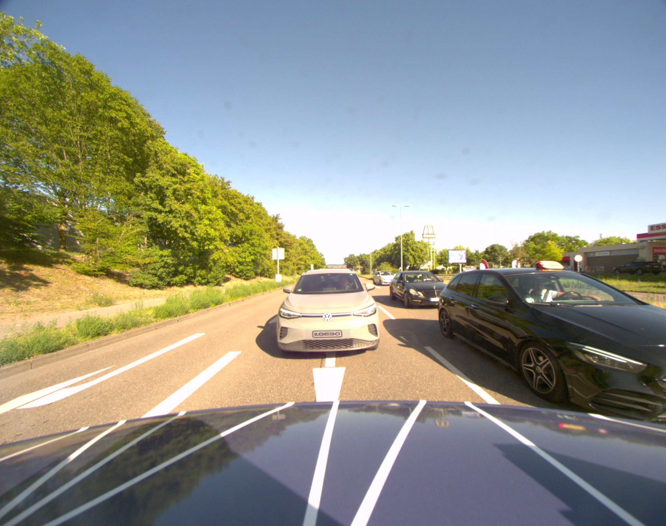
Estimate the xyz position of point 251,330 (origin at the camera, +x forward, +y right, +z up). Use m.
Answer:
(7.59, -2.41, -2.02)

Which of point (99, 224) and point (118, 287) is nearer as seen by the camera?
point (118, 287)

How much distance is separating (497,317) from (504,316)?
5.2 inches

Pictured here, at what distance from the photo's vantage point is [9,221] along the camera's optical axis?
9762mm

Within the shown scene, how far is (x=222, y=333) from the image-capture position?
24.4 feet

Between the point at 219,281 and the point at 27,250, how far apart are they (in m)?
11.1

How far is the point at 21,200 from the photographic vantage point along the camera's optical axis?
36.7 ft

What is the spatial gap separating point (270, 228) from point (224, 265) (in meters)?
19.1

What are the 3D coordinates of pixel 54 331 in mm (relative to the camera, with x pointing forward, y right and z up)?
(6605, -7125, -1753)

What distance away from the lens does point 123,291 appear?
44.2 feet

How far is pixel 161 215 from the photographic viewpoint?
1422cm

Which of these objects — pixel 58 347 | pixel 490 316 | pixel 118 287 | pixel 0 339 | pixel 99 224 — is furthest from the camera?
pixel 99 224

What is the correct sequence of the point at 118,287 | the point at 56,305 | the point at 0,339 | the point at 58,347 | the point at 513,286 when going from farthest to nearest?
the point at 118,287, the point at 56,305, the point at 0,339, the point at 58,347, the point at 513,286

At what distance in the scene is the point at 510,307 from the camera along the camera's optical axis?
520 cm

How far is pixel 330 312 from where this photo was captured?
4.39m

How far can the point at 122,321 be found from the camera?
22.6 ft

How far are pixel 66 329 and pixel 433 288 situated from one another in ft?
37.6

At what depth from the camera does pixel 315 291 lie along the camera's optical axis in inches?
213

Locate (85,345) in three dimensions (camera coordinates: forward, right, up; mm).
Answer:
(5765, -5551, -1851)

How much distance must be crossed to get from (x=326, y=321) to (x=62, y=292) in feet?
43.0

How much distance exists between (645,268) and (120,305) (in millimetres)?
48993

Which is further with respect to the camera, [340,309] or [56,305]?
[56,305]

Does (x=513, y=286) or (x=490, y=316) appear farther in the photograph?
(x=513, y=286)
